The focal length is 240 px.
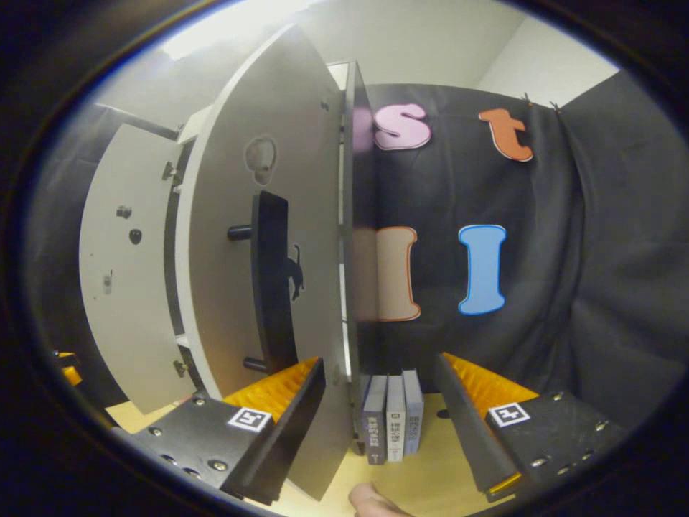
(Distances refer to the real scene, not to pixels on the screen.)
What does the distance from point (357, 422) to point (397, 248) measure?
0.530 metres

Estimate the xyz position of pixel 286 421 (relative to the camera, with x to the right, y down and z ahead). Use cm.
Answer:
(-2.9, 8.0, 7.5)

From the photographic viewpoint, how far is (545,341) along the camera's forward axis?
1.790ft

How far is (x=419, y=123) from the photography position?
0.639 meters

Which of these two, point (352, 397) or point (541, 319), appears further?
point (541, 319)

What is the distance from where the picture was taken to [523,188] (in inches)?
22.11

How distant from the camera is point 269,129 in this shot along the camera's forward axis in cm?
17.7

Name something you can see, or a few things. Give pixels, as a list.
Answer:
- black handle [273, 280]

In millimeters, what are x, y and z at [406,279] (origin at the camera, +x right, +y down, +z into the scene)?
(185, 72, 667)

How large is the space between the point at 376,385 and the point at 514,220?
67.6 centimetres

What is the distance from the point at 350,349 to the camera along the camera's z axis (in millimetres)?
341

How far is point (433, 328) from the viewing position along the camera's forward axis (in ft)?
2.151

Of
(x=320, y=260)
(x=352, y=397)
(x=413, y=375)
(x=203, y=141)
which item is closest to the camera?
(x=203, y=141)

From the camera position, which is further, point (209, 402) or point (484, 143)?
point (484, 143)

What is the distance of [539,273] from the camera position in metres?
0.555

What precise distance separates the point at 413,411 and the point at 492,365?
1.571ft

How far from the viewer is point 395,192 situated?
2.185 ft

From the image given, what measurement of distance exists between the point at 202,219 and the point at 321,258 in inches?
7.29
